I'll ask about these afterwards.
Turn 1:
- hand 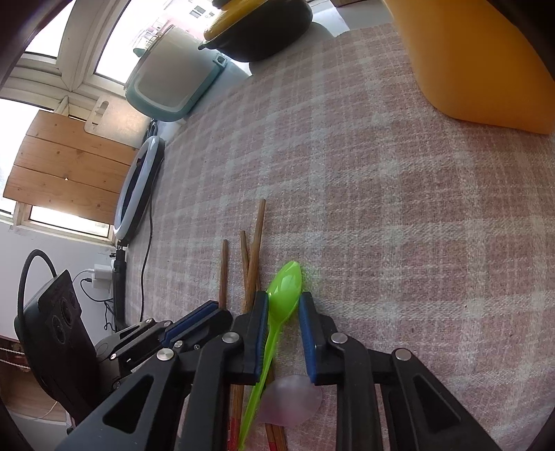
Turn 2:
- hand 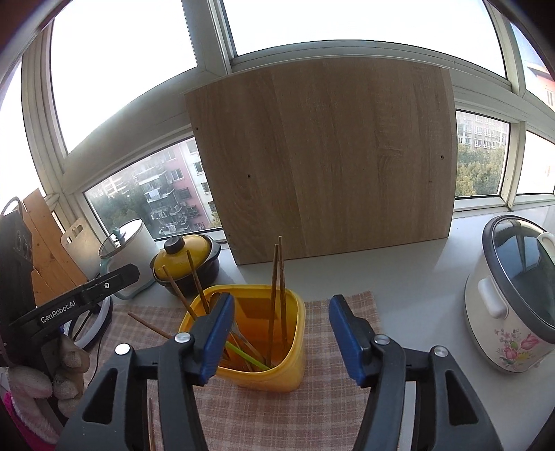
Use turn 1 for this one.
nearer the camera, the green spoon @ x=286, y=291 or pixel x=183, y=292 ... the green spoon @ x=286, y=291
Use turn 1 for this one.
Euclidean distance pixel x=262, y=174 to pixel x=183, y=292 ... 6.0 inches
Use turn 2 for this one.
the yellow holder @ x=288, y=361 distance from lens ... 7.0 inches
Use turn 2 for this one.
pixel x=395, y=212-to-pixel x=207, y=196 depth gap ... 6.4 inches
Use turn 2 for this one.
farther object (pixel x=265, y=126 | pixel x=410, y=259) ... pixel x=410, y=259
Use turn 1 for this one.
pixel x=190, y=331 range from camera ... 5.4 inches
